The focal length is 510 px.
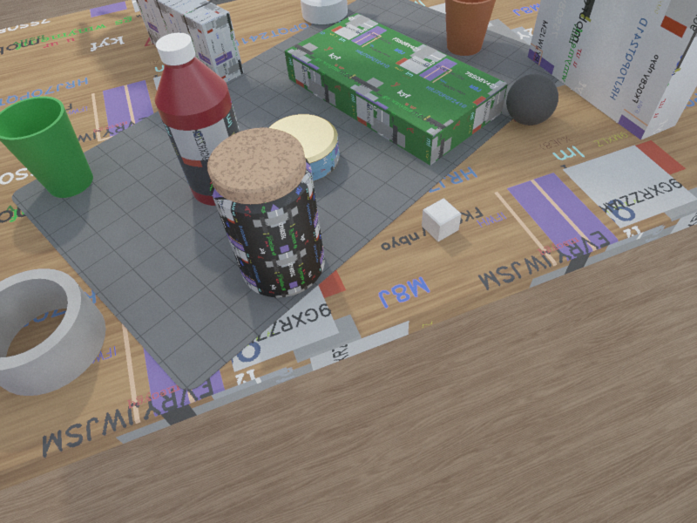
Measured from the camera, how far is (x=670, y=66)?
0.512 metres

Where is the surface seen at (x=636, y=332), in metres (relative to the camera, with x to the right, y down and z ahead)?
(0.753, 0.186, 1.338)

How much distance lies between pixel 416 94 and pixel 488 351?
90.3 cm

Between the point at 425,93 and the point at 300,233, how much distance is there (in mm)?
272

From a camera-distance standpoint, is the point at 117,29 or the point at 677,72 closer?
the point at 677,72

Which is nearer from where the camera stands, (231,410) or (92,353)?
(92,353)

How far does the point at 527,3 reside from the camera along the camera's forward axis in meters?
0.787

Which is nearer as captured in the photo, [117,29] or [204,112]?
[204,112]

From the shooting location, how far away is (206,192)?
0.538 metres

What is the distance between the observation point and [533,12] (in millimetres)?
768

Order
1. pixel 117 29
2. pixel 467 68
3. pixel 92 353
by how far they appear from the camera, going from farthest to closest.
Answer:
pixel 117 29, pixel 467 68, pixel 92 353

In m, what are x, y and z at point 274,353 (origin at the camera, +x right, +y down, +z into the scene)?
(-0.064, 0.079, 0.441)

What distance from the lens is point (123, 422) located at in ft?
1.348

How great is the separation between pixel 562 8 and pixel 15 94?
0.728 meters

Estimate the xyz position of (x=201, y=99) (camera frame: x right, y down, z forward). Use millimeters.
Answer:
(-132, -145, 461)

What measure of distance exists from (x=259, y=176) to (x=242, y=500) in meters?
0.984

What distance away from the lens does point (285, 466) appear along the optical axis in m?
1.180

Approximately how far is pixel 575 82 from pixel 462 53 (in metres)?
0.156

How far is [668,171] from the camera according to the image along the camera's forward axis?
0.548 meters

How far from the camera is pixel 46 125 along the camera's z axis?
0.561 metres

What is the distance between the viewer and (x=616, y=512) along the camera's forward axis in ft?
3.555

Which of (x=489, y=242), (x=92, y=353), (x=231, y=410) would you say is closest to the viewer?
(x=92, y=353)

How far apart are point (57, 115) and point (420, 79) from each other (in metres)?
0.406
